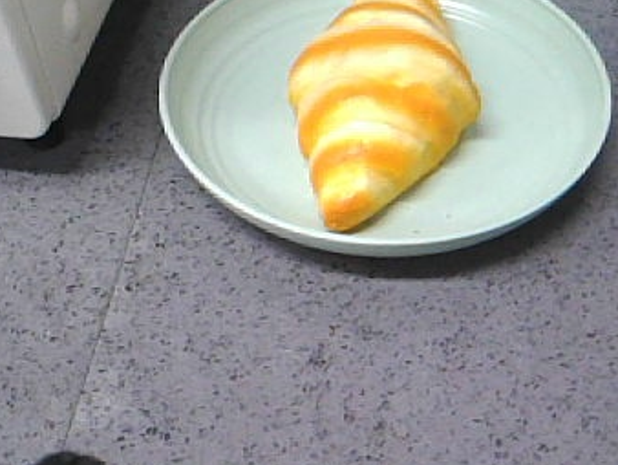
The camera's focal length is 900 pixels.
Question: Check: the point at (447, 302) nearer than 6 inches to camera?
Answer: nope

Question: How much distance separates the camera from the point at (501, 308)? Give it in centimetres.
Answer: The camera sees the point at (501, 308) at a depth of 34.6 centimetres.

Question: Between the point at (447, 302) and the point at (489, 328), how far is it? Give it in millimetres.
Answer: The real-world distance between the point at (489, 328) and the point at (447, 302) is approximately 20 millimetres.

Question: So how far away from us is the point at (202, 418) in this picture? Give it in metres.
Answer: The camera is separated from the point at (202, 418) by 0.319 metres.

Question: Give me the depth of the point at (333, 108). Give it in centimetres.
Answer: Relative to the camera, the point at (333, 108) sits at a depth of 37.0 centimetres.

